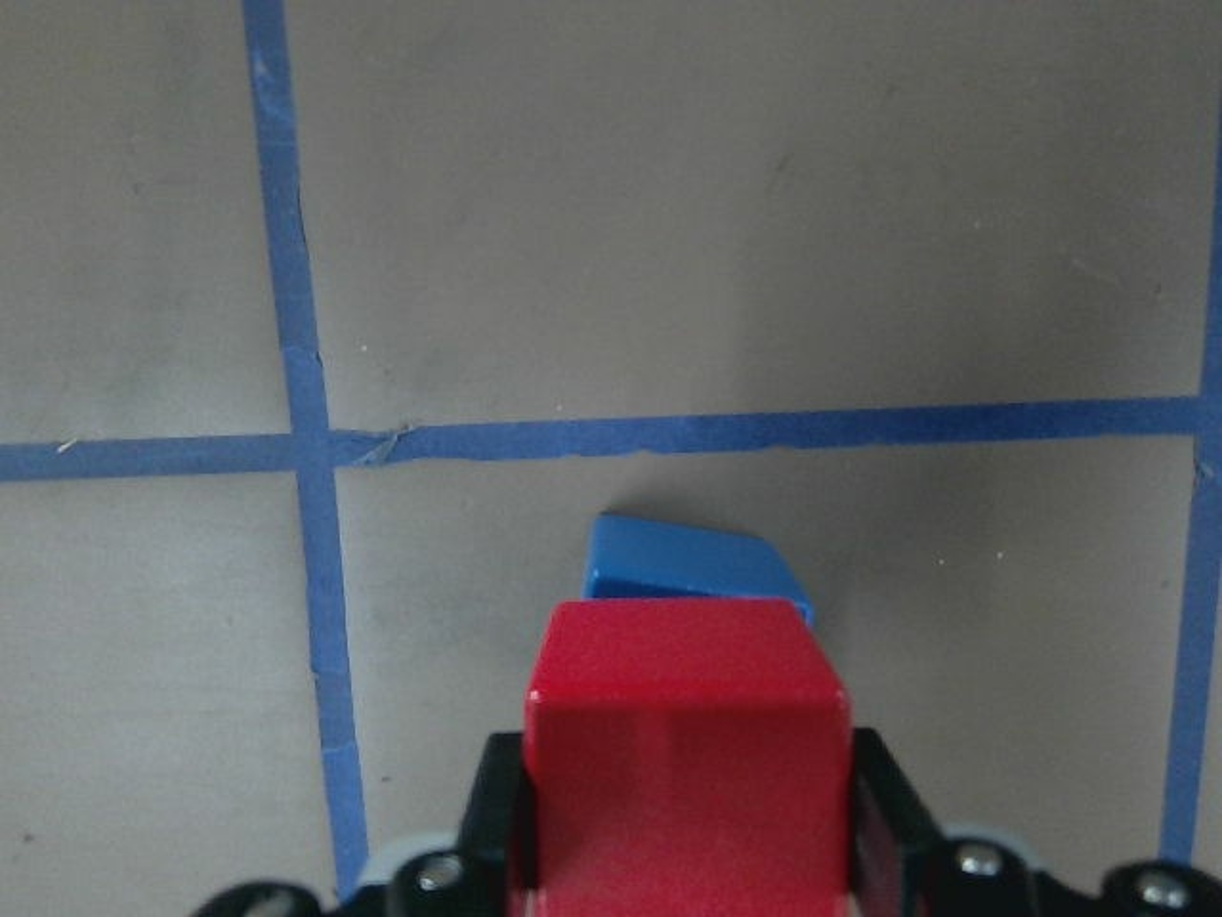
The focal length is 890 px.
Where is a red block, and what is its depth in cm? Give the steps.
Pixel: (690, 730)
Opposite edges: (526, 757), (850, 757)
Apparent span = 850 − 526 = 324 px
True span ≈ 5.0 cm
Distance from the camera = focal length × true span ÷ apparent span = 890 × 5.0 ÷ 324 = 13.7 cm
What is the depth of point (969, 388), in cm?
23.0
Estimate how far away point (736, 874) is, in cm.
13.9
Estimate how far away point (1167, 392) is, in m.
0.230
